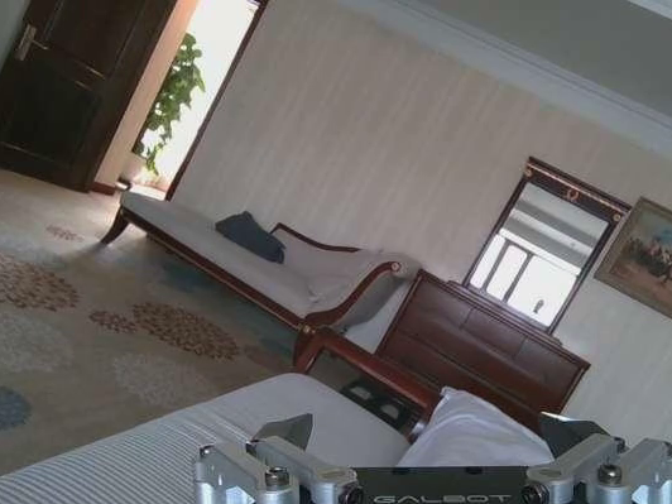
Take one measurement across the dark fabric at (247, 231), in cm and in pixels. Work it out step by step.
Real size ≈ 45.5 cm
Edges: (227, 218), (283, 255)
Size in the image = √((283 - 227)² + (255 - 218)²) = 67 px
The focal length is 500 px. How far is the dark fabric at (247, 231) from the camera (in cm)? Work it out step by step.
Distance = focal length · real size / size in the image = 500 · 45.5 / 67 = 339.6 cm
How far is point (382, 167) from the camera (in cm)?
353.8
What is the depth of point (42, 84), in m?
3.411
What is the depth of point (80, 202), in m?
3.734
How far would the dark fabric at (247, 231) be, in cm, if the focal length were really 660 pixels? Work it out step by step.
Distance = focal length · real size / size in the image = 660 · 45.5 / 67 = 448.2 cm
